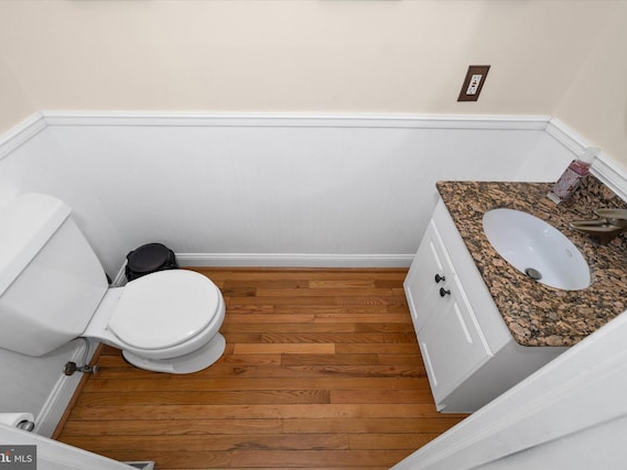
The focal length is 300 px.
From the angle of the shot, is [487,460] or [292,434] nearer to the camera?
[487,460]

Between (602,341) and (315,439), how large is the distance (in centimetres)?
122

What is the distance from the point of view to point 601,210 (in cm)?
99

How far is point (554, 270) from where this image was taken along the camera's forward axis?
1074 mm

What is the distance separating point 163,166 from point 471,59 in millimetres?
1378

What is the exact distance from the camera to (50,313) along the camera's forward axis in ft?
3.36

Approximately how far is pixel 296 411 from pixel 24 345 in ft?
3.40

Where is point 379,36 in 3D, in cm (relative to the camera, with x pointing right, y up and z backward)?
(24, 71, -108)

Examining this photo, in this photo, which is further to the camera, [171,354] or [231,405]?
[231,405]

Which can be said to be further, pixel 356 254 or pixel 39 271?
pixel 356 254

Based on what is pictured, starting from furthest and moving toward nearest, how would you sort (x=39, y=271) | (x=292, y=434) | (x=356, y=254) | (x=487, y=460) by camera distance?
1. (x=356, y=254)
2. (x=292, y=434)
3. (x=39, y=271)
4. (x=487, y=460)

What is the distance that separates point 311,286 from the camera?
180cm

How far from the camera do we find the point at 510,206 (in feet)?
3.67

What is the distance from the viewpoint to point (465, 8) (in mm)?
1028

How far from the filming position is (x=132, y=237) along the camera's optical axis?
5.52 ft

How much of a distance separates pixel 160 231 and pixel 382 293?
4.36 ft

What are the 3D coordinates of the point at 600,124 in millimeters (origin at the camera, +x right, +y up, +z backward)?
(1033, 397, -1081)

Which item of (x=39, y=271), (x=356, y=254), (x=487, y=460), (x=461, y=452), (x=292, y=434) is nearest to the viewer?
(x=487, y=460)

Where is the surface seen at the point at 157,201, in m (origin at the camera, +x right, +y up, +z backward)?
(-0.81, 0.17, -1.54)

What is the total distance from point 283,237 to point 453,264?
36.8 inches

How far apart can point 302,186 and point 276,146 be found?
0.24 meters

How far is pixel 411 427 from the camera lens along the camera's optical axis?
1.29 m

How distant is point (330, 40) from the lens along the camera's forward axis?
1.08 m
